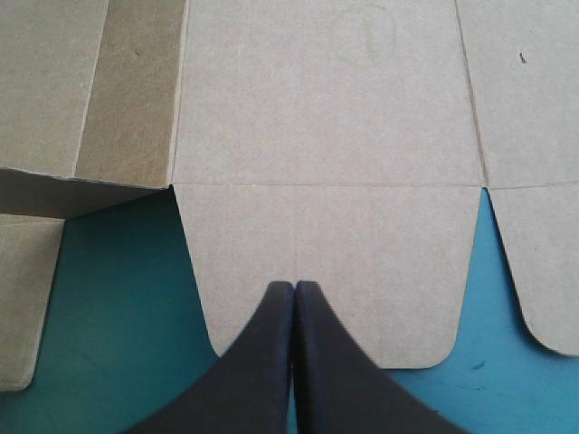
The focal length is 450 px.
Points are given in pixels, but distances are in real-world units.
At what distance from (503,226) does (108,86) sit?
0.285m

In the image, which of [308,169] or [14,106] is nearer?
[308,169]

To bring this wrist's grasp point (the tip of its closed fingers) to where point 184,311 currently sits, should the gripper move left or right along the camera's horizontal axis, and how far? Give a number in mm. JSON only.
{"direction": "left", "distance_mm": 63}

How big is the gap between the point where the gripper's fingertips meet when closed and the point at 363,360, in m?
0.043

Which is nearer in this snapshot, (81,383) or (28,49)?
(81,383)

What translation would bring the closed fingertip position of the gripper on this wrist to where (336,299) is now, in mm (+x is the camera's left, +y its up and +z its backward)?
(-25, -23, -116)

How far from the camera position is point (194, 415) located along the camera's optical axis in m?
0.062

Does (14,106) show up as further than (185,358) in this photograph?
Yes

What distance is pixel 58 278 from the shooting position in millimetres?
291

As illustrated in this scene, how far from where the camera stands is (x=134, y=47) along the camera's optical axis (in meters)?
0.336

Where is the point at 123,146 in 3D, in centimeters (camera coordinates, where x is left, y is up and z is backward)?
(11.0, 3.3, -29.9)

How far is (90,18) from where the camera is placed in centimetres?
37.7

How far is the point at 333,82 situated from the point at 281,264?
127mm

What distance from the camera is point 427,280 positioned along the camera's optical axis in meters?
0.243

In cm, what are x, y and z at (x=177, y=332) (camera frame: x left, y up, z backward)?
(6.5, -8.0, -26.3)

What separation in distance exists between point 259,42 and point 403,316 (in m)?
0.198

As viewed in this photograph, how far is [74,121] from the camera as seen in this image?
338 millimetres

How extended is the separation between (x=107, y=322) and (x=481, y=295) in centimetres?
21.7

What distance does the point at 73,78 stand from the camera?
35.5 centimetres

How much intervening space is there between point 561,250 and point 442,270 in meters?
0.062

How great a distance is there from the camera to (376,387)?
7.2 centimetres

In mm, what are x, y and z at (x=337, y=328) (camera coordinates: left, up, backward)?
(-10, -28, -93)

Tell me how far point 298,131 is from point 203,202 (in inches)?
2.93

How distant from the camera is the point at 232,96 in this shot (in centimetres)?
28.8

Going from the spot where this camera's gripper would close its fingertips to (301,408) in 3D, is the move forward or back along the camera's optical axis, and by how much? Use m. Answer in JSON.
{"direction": "back", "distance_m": 0.027}
